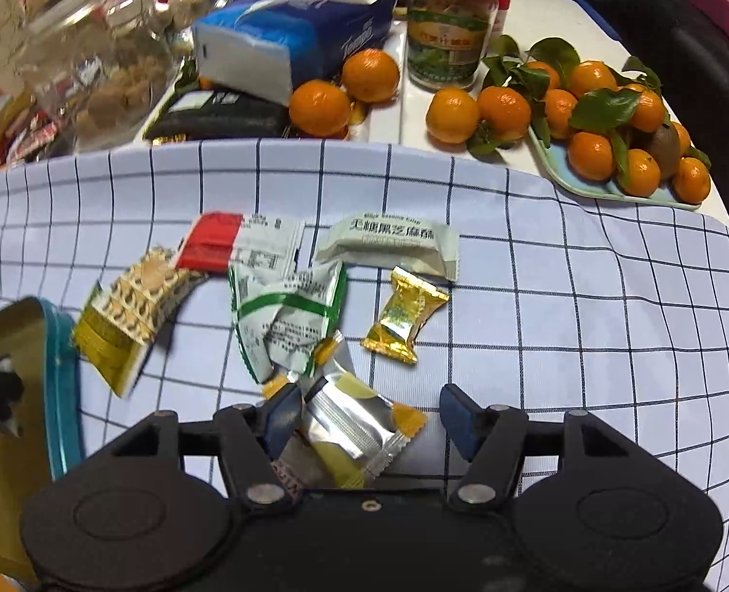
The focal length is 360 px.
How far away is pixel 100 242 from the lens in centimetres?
22.0

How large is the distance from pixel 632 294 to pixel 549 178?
0.343 ft

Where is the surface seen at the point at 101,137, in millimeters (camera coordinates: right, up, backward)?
(-258, 156, -257)

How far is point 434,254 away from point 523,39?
1.218 feet

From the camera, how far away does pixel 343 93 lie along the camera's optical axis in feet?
0.693

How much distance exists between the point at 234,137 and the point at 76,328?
168 mm

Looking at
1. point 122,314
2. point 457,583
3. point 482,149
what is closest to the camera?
point 457,583

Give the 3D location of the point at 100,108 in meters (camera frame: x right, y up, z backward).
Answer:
(-0.251, 0.178, -0.237)

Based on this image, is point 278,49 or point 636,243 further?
point 636,243

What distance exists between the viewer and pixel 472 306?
196 millimetres

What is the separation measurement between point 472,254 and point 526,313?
0.048 metres

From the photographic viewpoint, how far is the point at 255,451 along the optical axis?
0.230ft

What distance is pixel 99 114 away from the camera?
24.1 centimetres

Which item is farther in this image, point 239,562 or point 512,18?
point 512,18

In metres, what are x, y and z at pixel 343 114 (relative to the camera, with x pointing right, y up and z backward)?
(-0.014, 0.120, -0.216)

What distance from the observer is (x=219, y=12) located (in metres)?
0.191

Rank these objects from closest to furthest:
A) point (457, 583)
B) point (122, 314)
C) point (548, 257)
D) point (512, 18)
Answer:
point (457, 583) < point (122, 314) < point (548, 257) < point (512, 18)

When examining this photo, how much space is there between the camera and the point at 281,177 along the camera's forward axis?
0.701 feet

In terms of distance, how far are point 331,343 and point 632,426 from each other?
18.6 cm

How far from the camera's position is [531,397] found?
17.4cm

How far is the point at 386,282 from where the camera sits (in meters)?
0.205

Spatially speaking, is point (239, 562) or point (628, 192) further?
point (628, 192)

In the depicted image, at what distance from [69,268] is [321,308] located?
0.222m
